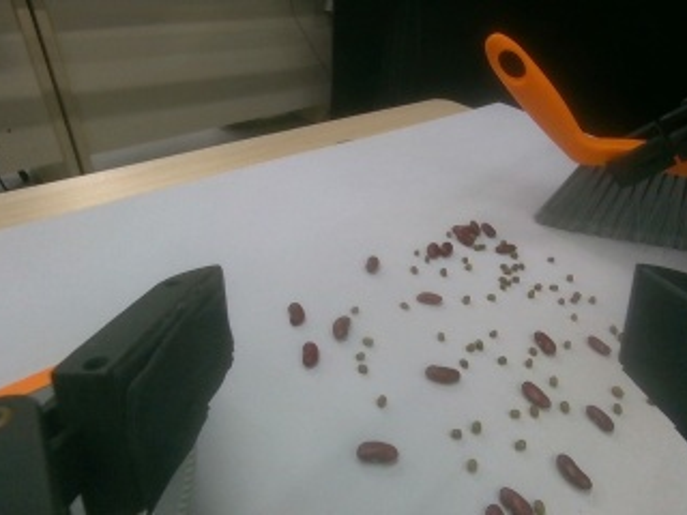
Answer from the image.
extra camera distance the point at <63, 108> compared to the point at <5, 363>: 41.3 inches
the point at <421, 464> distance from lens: 7.9 inches
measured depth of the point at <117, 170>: 17.8 inches
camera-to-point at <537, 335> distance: 10.3 inches
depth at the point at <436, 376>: 9.3 inches
